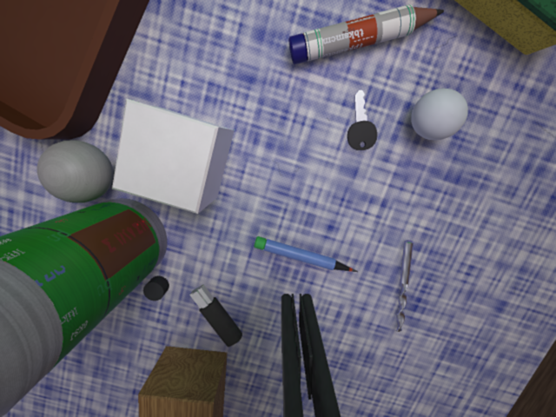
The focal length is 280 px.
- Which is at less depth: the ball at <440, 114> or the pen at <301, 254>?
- The ball.
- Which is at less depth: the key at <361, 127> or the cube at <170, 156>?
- The cube.
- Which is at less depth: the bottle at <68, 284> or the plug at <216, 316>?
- The bottle.
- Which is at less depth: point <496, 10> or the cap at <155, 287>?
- Point <496, 10>.
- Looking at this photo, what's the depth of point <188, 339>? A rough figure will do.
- 25 cm.
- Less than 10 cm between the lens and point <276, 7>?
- No.
